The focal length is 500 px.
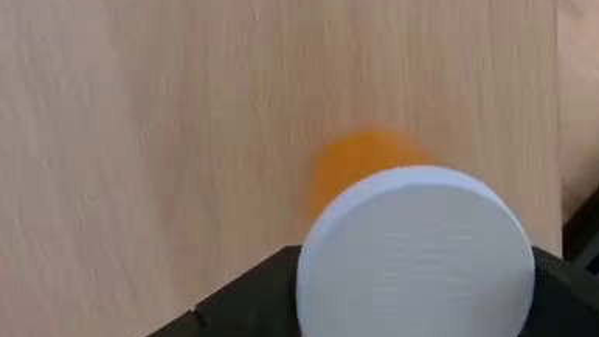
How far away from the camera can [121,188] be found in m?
0.152

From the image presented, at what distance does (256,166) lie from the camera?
15.1 centimetres

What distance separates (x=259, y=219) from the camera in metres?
0.155

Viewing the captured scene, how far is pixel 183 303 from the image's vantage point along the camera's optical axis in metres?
0.162

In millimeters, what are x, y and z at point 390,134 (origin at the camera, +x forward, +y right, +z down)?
(148, 27, -10)

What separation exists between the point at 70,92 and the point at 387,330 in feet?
0.352

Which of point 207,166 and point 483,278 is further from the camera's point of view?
point 207,166

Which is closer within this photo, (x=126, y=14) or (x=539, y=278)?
(x=539, y=278)

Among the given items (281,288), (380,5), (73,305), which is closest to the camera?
(281,288)

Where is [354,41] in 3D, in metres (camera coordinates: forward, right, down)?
(0.142, 0.016, -0.036)

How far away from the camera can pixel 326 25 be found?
14.1 cm

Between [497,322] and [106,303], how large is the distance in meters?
0.120

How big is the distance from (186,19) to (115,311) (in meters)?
0.091

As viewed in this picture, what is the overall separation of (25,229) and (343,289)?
0.107 m

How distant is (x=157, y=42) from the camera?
143mm

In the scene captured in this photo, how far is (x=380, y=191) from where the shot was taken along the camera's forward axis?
88mm

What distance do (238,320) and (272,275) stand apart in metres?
0.018

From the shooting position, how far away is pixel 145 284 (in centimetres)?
16.0

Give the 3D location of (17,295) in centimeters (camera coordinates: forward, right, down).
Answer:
(16.1, -8.3, 3.8)

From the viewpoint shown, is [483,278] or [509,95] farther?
[509,95]

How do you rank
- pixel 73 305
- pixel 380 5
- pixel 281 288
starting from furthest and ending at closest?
pixel 73 305, pixel 380 5, pixel 281 288

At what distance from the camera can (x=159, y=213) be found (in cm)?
15.4
